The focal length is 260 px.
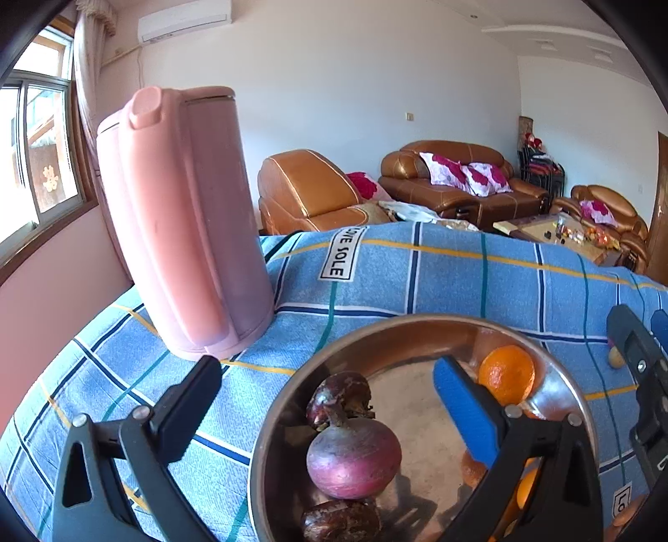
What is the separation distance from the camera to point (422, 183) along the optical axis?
1.97 metres

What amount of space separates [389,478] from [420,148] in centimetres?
271.4

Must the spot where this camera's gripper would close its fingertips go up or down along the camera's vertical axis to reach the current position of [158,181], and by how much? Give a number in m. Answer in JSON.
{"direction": "up", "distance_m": 0.079}

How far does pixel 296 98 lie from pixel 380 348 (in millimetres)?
2321

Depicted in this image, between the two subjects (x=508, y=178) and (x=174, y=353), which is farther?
(x=508, y=178)

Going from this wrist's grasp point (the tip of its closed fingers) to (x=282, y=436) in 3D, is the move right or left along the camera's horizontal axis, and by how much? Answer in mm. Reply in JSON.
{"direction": "left", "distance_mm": 26}

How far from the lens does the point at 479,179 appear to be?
2.01 meters

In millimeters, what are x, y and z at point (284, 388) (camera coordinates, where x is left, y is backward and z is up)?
(27, -152, -66)

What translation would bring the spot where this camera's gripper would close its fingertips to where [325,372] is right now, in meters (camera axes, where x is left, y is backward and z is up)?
(0.001, -0.039, -0.026)

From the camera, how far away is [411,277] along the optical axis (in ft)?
0.81

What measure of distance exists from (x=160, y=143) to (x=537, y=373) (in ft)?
0.92

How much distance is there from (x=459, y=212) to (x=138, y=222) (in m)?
2.09

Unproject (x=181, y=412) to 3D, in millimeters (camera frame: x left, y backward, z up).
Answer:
(48, -67, -42)

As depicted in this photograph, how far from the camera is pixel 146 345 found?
224mm

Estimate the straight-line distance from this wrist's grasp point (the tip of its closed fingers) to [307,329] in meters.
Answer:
0.11

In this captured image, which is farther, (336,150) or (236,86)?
(336,150)

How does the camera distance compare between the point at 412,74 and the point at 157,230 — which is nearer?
the point at 157,230

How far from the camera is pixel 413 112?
7.055ft

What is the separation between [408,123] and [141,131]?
2.85 metres

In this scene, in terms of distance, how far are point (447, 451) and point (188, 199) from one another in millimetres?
215

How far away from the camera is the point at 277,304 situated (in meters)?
0.28

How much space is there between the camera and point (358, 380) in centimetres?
15.0

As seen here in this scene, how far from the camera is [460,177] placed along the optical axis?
192.9 centimetres

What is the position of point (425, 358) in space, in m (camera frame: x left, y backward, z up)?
(-0.082, -0.195, -0.061)

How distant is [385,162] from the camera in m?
2.28

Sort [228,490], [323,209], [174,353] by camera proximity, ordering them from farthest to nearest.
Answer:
[323,209]
[174,353]
[228,490]

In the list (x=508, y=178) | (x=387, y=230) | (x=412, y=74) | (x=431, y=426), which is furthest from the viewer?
(x=508, y=178)
